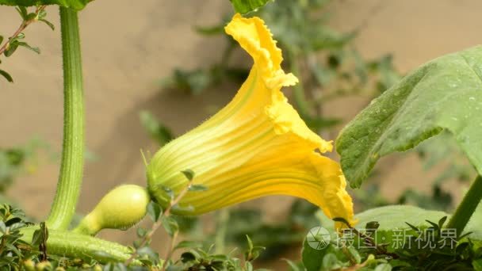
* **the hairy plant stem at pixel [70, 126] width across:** 10 mm
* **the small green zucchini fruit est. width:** 21 mm
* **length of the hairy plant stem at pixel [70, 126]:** 115 mm
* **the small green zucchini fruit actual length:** 43 mm
